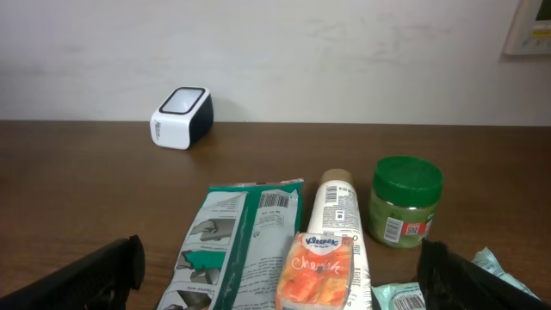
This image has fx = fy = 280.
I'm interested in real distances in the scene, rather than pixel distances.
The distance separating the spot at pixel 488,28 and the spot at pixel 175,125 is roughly 59.0cm.
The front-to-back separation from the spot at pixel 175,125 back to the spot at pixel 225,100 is 11.0cm.
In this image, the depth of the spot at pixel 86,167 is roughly 49.7cm.
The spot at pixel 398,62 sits 54.0cm from the camera.
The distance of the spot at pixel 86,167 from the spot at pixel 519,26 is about 80.0cm.
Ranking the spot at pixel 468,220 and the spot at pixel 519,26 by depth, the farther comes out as the spot at pixel 519,26.
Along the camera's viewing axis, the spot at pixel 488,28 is 49.3cm out.
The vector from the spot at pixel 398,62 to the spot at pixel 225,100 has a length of 36.5cm.
